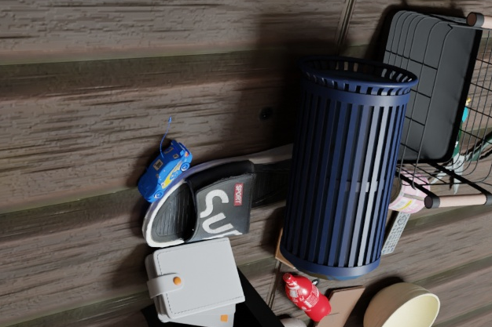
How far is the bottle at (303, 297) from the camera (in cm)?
111.6
